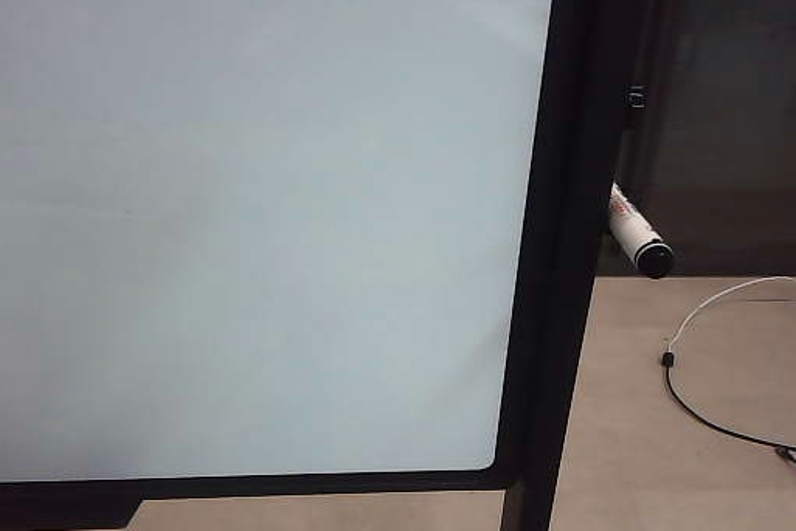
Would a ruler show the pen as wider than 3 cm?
No.
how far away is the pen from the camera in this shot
The camera is 31.4 cm from the pen.
